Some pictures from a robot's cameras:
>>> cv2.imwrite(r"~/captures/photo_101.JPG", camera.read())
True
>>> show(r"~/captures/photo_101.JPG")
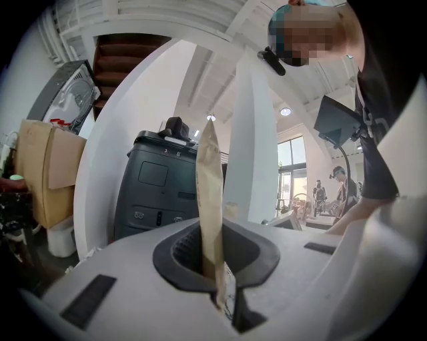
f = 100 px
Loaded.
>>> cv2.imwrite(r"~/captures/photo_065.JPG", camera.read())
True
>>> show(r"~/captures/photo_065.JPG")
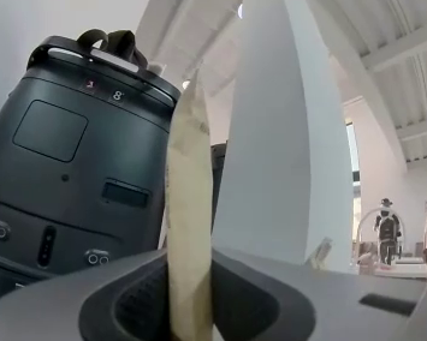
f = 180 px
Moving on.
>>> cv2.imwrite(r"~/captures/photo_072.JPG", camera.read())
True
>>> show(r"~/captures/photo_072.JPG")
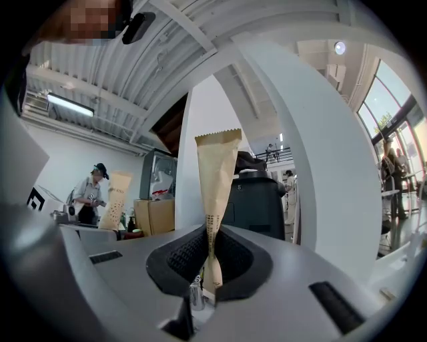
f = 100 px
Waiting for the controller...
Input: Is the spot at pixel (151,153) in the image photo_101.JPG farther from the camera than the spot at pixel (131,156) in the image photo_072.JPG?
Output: No.
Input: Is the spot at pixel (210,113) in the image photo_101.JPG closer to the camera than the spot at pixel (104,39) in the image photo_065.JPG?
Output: No.
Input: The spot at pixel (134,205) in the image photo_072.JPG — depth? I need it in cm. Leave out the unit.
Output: 89.3
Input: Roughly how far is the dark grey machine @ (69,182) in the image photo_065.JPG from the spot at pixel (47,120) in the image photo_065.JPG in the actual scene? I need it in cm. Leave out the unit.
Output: 15.8
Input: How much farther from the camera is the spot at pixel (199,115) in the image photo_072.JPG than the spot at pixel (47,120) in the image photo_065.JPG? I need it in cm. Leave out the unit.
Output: 82.0
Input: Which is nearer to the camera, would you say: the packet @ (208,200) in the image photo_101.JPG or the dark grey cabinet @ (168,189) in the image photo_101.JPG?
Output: packet
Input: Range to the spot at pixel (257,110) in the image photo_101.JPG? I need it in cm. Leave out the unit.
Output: 50.2
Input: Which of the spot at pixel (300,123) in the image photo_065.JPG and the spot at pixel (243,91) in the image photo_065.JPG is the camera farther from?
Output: spot at pixel (243,91) in the image photo_065.JPG
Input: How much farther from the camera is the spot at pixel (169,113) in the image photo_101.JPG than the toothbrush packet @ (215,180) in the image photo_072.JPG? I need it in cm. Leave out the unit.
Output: 194.1
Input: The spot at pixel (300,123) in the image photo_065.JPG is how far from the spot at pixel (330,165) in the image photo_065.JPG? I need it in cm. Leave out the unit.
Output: 9.2
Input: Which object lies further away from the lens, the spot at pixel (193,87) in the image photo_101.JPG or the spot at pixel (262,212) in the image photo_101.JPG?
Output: spot at pixel (193,87) in the image photo_101.JPG
